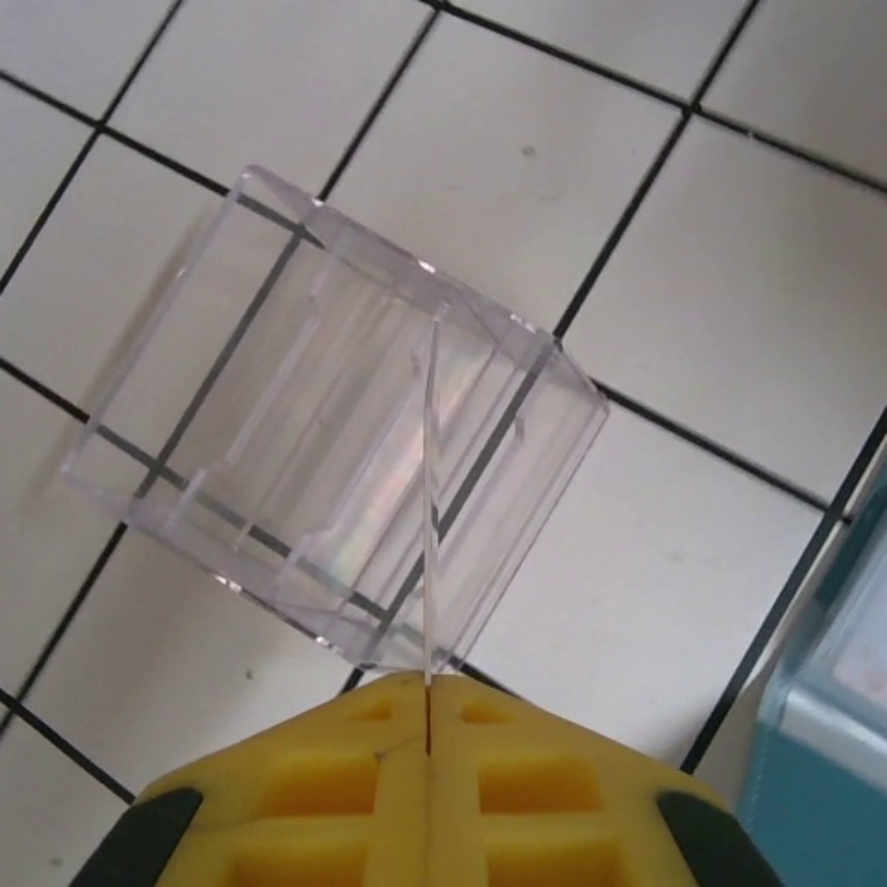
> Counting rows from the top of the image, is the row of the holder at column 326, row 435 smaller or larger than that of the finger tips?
smaller
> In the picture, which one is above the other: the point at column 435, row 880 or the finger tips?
the finger tips
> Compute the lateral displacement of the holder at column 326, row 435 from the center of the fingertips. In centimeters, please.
left by 3.3
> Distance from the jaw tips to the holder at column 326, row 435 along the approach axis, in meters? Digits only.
0.159
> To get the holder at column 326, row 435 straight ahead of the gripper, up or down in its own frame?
down
